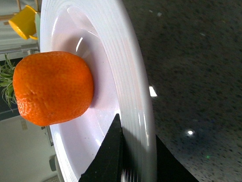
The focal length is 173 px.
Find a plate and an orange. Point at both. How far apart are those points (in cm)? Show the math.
Plate: at (100, 29), depth: about 8.6 cm
Orange: at (51, 87), depth: about 14.1 cm
Offset in the image plane: about 5.2 cm
Depth offset = 14.1 - 8.6 = 5.5 cm
Distance = sqrt(offset in the image plane^2 + depth offset^2) = sqrt(5.2^2 + 5.5^2) = 7.6 cm
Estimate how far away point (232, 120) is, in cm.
11.8
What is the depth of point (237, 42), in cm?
10.6
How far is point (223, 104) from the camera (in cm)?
12.2
